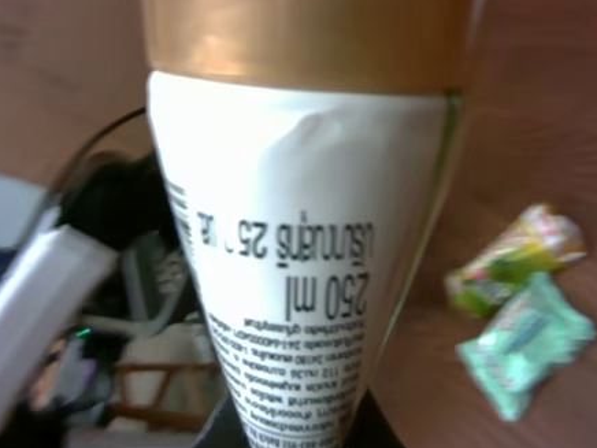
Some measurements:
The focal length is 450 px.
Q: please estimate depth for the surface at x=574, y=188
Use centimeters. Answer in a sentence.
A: Seen from the camera, the surface at x=574, y=188 lies at a depth of 46.7 cm.
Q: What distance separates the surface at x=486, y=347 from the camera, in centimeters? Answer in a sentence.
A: The range from the camera to the surface at x=486, y=347 is 46.1 cm.
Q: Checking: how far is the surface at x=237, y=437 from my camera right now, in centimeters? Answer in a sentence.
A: From where the picture was taken, the surface at x=237, y=437 is about 6.2 cm away.
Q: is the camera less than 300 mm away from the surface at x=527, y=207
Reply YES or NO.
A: NO
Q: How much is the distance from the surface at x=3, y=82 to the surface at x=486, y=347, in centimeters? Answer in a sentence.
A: distance from the surface at x=3, y=82 to the surface at x=486, y=347 is roughly 81.2 cm
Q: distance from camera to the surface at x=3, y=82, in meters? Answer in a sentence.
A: The range from the camera to the surface at x=3, y=82 is 0.719 m.
